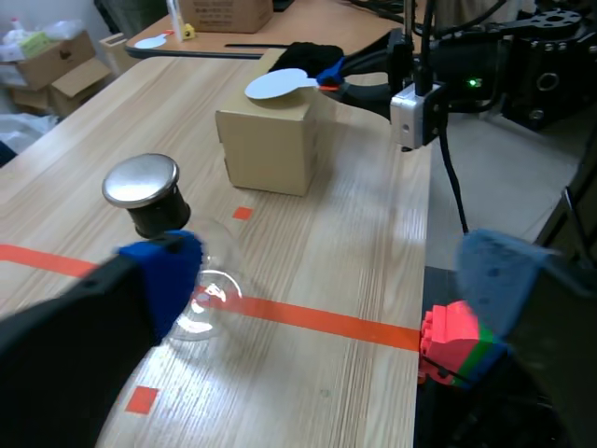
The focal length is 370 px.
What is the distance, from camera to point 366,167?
0.475 meters

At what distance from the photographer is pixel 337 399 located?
0.282 metres

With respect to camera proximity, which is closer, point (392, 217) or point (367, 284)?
point (367, 284)

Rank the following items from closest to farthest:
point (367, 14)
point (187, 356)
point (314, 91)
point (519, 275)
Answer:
point (519, 275) < point (187, 356) < point (314, 91) < point (367, 14)

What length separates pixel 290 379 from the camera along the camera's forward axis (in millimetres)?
294

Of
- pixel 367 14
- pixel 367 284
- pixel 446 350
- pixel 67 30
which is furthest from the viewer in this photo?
pixel 67 30

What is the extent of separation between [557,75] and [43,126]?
213.5 cm

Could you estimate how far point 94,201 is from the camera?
45.7 cm

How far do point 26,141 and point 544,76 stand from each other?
2.003 metres

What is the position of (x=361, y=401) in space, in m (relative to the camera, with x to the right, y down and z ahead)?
(0.046, 0.131, 0.280)

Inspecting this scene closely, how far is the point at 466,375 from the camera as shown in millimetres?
290

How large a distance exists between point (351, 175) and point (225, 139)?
0.533ft

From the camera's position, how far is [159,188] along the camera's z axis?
22.8 cm

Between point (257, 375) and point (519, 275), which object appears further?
point (257, 375)

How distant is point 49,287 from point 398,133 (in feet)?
1.211

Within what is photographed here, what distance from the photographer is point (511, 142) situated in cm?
180.0

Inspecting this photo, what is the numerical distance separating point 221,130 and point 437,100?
22.4cm

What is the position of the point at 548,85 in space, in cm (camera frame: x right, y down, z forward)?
(20.3, -12.0, 29.7)

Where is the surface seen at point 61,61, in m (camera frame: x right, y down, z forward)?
(-1.274, -0.903, 1.916)

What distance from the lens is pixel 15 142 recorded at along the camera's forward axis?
160.5 cm

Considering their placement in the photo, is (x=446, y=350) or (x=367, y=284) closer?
(x=446, y=350)

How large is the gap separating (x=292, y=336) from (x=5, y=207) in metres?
0.411

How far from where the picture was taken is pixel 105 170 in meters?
0.499
